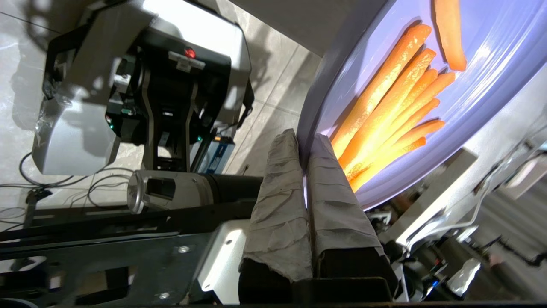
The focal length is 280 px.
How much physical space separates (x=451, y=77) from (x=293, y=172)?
131mm

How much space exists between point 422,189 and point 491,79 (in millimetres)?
569

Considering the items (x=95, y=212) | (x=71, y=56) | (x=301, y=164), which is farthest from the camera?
(x=95, y=212)

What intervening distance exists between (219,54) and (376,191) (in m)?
0.71

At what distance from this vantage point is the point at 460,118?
20.7cm

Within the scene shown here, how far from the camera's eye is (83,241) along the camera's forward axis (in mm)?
264

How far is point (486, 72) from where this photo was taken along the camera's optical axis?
18.3 cm

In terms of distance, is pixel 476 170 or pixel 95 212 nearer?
pixel 476 170

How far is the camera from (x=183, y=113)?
2.800ft

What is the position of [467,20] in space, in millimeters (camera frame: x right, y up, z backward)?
(103, 74, -147)

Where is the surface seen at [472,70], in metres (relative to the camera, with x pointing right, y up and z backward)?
(0.129, 0.057, -0.179)

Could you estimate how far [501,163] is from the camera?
78.8 cm

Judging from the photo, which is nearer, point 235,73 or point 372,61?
point 372,61

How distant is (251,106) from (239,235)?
2.177ft

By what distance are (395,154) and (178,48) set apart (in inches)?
27.79

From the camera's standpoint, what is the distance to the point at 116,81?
2.382 ft

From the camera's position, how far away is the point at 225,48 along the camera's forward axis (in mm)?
799

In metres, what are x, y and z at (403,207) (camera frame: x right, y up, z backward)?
(0.334, -0.127, -0.719)

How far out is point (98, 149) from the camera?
2.590 ft

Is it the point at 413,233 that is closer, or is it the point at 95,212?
the point at 413,233

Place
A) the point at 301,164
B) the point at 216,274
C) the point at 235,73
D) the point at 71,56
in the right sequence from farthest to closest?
the point at 235,73
the point at 71,56
the point at 216,274
the point at 301,164

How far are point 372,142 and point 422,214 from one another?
639 mm

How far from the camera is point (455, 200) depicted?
2.535 feet
